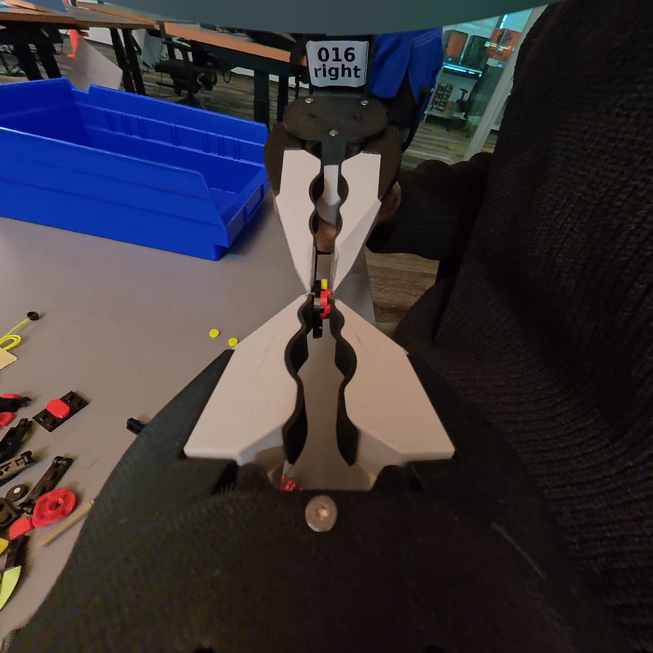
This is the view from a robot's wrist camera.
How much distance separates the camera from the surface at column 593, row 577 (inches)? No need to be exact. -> 4 inches
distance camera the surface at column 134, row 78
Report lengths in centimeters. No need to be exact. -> 295 centimeters
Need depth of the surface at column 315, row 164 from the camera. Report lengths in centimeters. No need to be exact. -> 18 centimeters
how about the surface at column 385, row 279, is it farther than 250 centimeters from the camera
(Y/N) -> N
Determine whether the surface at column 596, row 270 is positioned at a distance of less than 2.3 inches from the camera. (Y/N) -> N
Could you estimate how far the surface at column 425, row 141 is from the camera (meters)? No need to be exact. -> 4.00 meters
